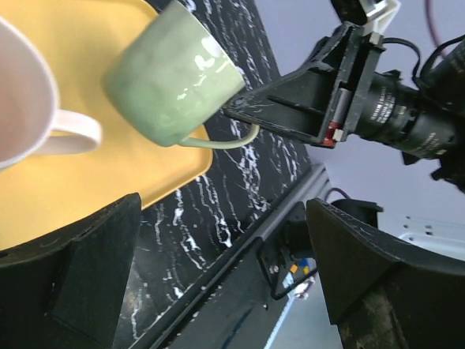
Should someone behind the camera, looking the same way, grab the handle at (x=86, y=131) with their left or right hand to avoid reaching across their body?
left

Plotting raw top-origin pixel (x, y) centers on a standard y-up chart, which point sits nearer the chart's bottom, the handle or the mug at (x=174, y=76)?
the mug

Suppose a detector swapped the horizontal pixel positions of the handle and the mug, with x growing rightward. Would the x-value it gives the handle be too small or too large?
too large

